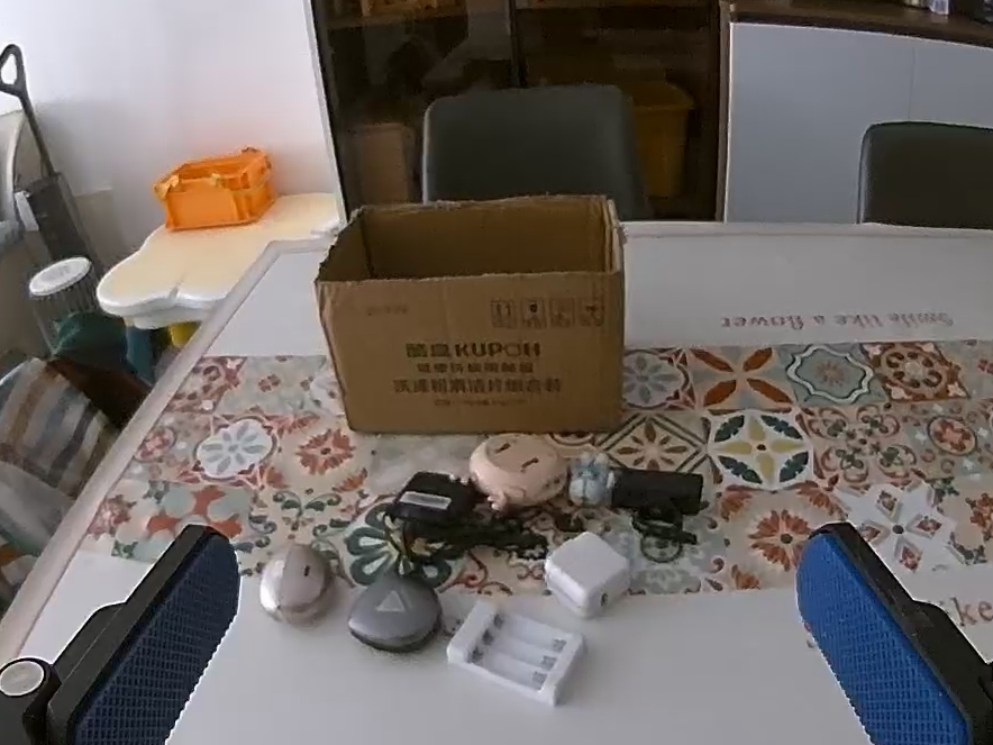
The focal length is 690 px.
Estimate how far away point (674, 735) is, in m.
0.342
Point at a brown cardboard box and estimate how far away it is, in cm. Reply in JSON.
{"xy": [459, 315], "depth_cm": 50.8}
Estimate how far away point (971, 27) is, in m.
1.138
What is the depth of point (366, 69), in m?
1.434
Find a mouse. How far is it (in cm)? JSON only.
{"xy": [297, 579], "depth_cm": 42.5}
